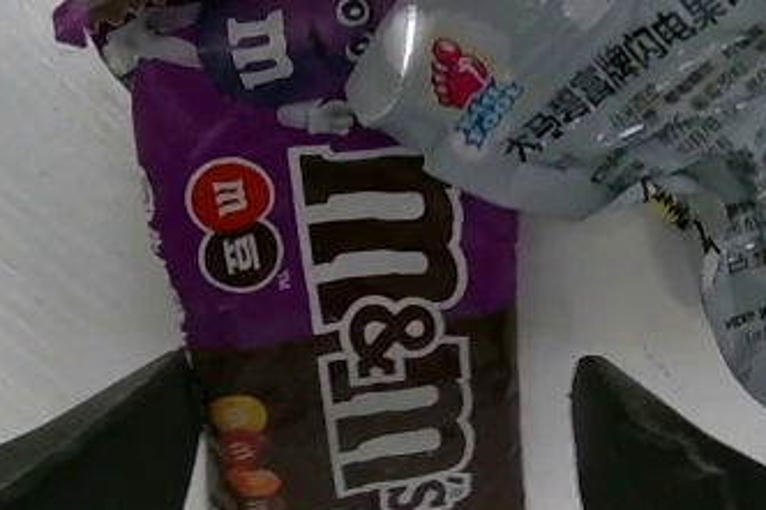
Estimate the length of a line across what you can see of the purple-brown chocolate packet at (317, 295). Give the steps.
Actual span ≈ 4.9 cm
Endpoints: (186, 321), (512, 257)
Apparent span = sqrt((512 - 186)^2 + (321 - 257)^2) = 332 px
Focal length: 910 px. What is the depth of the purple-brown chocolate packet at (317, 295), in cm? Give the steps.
Distance = focal length * actual span / apparent span = 910 * 4.9 / 332 = 13.4 cm
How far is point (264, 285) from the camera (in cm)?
12.9
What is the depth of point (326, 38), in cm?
11.2
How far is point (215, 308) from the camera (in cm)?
13.0
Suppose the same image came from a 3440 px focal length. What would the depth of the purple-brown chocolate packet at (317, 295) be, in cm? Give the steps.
Distance = focal length * actual span / apparent span = 3440 * 4.9 / 332 = 50.8 cm
